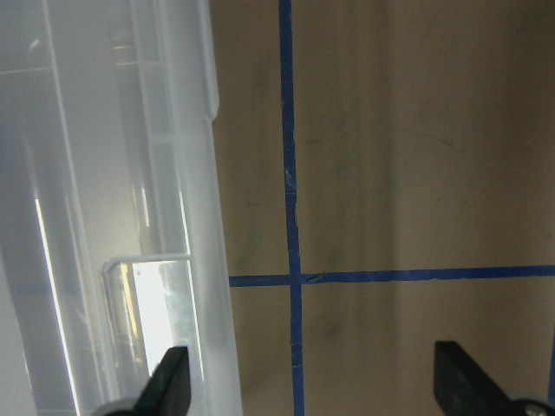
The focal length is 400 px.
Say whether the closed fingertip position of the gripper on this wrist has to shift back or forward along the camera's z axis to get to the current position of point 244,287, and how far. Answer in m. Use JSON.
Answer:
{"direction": "forward", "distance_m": 0.197}

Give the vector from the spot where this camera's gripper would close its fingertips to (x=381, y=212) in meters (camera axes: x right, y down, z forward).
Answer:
(0.075, -0.054, 0.183)

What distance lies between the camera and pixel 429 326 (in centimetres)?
36.1

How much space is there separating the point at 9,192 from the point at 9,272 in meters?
0.072

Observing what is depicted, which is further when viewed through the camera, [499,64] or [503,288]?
[503,288]

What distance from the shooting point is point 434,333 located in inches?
14.26

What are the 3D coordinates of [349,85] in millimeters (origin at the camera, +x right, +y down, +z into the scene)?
(56, -99, 325)

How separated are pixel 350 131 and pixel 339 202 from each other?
60 millimetres

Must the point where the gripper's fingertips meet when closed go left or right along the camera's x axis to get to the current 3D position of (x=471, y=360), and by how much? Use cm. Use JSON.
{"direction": "right", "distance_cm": 5.0}

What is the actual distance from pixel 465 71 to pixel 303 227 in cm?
18.1

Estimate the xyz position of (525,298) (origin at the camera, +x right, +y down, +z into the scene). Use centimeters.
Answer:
(21.8, 8.0, 35.5)

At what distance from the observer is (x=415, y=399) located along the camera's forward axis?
0.375 meters

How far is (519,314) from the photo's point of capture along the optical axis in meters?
0.357

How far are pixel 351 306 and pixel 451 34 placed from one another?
23.9 cm

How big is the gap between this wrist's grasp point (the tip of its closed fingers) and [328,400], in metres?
0.250

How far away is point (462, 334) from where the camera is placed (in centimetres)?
36.2

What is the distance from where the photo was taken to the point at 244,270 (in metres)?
0.354

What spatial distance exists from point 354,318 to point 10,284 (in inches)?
12.15

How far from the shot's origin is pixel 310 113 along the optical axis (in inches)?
12.96

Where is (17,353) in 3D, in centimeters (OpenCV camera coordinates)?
(-24.2, 13.4, 37.0)

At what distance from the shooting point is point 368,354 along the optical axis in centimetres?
36.7

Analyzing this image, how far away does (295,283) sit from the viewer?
35.6cm

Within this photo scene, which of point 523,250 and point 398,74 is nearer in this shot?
point 398,74

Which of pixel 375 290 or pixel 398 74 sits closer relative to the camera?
pixel 398 74

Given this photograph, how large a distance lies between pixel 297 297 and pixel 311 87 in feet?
0.592
